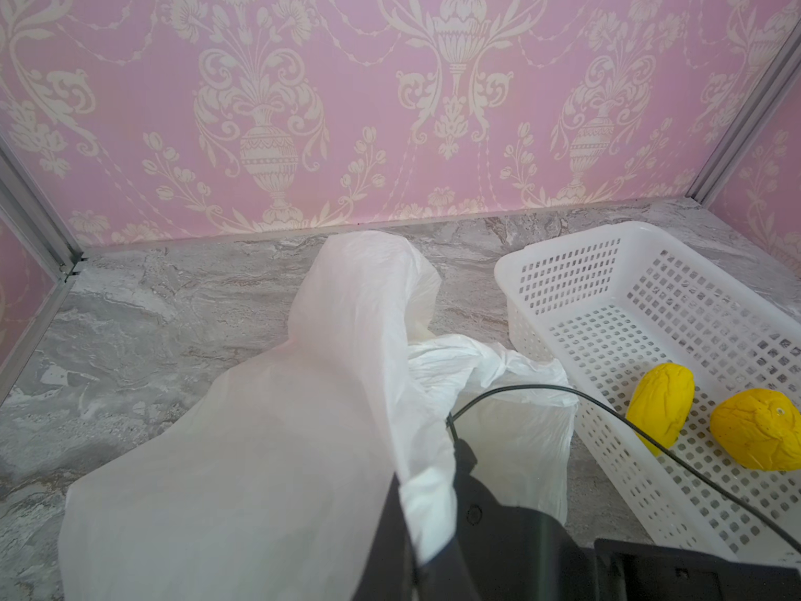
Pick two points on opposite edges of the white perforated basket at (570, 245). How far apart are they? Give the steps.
Actual size ≈ 17.4 cm
Opposite edges: (688, 460), (787, 316)
Size in pixels = sqrt((787 - 688)^2 + (460 - 316)^2) = 175 px
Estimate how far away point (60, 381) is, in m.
0.382
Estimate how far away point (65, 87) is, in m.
0.424
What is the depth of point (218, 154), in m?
0.511
